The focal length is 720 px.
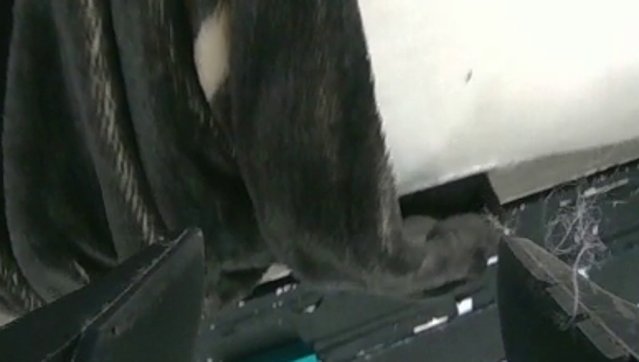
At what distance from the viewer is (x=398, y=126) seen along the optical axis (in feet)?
0.734

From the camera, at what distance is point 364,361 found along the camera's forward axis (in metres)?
0.452

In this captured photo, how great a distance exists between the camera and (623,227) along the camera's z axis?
509 mm

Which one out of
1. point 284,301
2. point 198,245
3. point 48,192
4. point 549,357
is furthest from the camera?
point 284,301

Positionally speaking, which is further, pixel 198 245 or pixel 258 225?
pixel 258 225

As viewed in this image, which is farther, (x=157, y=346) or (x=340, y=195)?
(x=340, y=195)

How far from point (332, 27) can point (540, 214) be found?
35.5 cm

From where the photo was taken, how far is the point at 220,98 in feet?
0.608

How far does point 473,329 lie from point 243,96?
1.128 feet

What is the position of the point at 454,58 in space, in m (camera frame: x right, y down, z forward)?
(0.043, -0.038, 0.221)

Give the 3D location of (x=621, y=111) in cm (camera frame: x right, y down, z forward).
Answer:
(11.3, -2.6, 26.0)

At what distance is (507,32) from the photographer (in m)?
0.224

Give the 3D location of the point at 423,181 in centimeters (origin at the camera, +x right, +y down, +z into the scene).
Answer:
(3.6, 0.0, 24.2)

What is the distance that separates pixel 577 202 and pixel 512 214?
54 millimetres

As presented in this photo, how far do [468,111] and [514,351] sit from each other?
0.385ft

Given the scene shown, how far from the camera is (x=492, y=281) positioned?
1.570ft

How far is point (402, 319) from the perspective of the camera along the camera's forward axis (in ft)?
1.505

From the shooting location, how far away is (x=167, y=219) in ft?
0.654

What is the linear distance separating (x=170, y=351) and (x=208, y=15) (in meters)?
0.086

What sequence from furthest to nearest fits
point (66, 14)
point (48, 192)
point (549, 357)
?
1. point (48, 192)
2. point (66, 14)
3. point (549, 357)

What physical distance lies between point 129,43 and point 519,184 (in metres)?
0.351

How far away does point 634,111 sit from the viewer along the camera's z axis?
0.862 feet

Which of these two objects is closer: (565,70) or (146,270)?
(146,270)
